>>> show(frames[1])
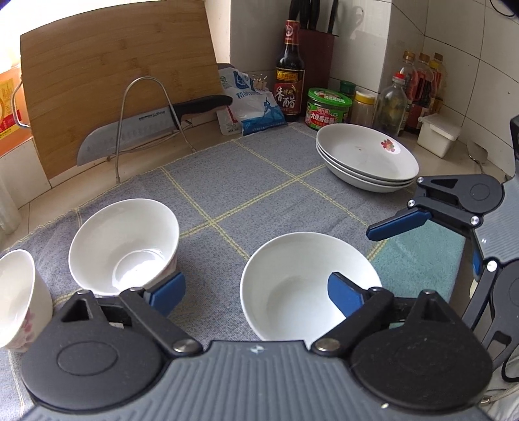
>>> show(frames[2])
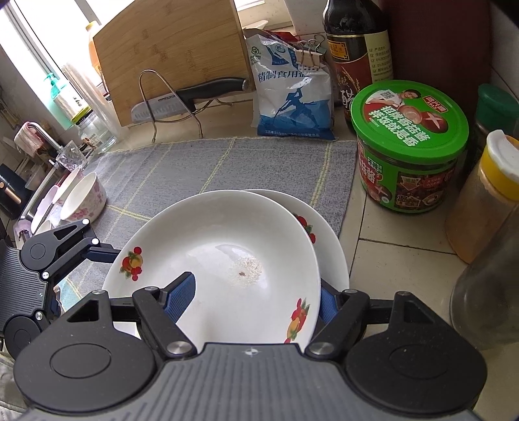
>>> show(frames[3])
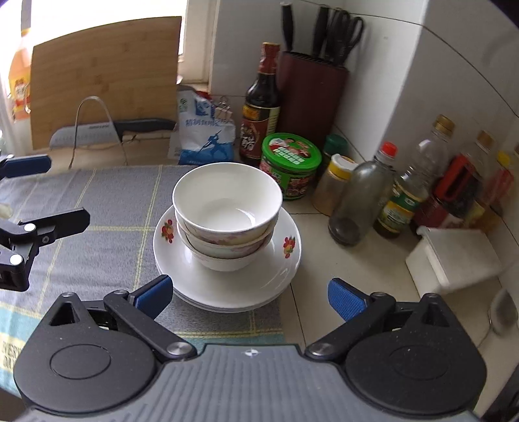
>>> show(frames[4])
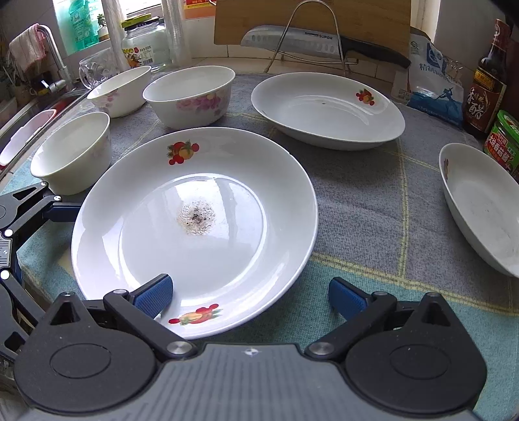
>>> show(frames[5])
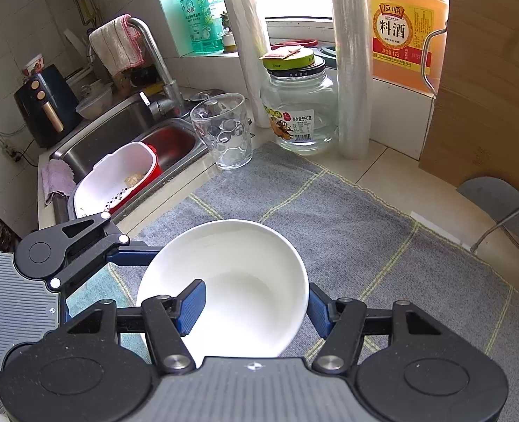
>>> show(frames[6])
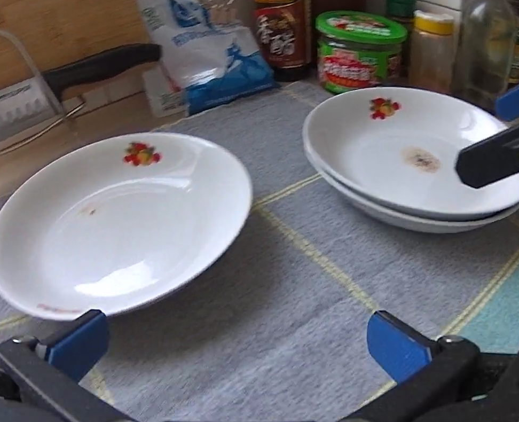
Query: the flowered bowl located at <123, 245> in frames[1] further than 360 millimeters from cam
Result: no
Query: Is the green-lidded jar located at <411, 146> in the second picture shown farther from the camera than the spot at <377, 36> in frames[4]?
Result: no
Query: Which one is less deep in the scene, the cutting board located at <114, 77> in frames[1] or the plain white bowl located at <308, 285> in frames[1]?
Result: plain white bowl
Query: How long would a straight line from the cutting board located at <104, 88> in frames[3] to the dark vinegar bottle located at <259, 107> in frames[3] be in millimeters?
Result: 314
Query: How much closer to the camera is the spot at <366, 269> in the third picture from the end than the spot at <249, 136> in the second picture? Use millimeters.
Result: 183
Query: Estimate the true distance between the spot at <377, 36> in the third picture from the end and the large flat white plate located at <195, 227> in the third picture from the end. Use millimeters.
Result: 420
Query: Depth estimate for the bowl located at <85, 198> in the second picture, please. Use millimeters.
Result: 339
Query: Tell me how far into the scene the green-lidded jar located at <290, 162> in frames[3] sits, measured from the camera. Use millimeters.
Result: 371
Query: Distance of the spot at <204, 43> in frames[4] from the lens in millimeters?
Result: 444
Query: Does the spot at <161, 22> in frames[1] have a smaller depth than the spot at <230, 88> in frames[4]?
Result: no
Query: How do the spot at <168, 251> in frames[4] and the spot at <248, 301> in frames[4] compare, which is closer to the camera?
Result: spot at <248, 301> in frames[4]
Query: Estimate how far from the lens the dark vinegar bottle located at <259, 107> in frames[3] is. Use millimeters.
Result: 389
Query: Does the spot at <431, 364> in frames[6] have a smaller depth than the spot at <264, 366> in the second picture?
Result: no
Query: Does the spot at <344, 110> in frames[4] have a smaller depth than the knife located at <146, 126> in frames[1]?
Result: yes
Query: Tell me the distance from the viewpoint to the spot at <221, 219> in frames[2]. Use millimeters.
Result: 178
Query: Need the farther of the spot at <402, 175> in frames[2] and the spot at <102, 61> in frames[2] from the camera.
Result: spot at <102, 61> in frames[2]
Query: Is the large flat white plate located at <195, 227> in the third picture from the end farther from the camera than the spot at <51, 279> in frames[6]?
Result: no
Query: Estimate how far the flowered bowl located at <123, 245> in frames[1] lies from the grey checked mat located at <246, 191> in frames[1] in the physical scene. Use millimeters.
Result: 175
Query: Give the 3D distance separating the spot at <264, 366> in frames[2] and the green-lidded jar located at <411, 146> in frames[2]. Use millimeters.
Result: 159
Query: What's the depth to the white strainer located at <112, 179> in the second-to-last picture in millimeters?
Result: 533
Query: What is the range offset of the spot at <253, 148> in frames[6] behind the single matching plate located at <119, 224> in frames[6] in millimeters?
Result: 79
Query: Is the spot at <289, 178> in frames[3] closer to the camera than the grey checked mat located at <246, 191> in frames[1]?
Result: no
